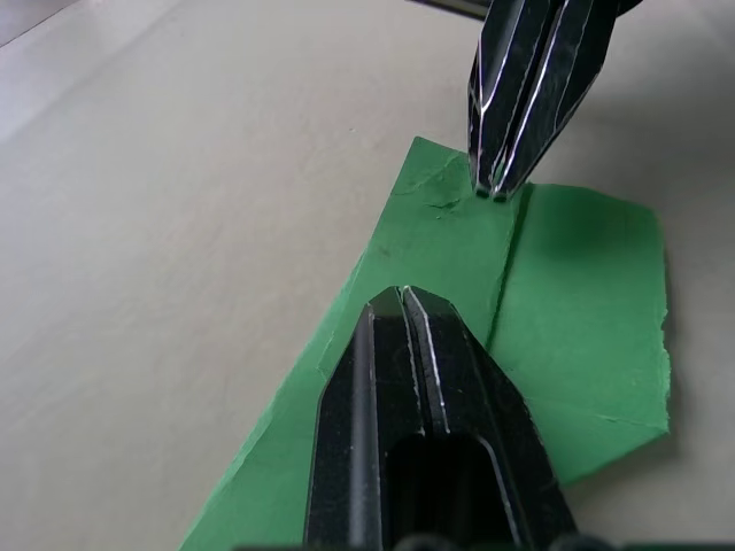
The photo places point 265,212 at a depth of 0.127m.
The straight-line distance between point 654,414 and point 332,289 is 0.072m.
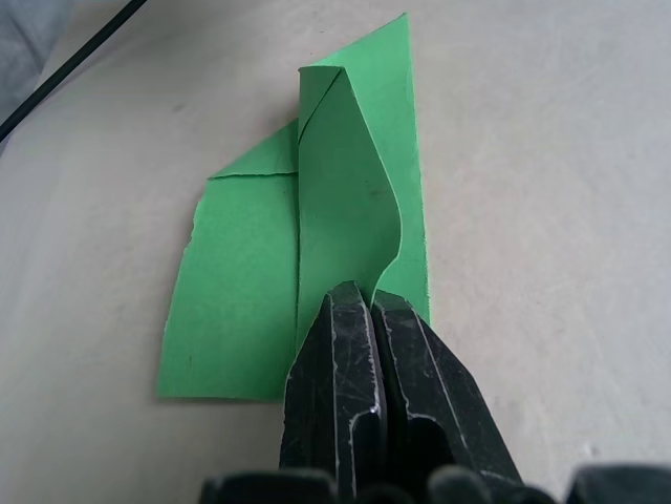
The photo places point 309,246 at a depth of 0.119m.
The straight-line distance between point 309,246 and point 303,270 is 0.008m.
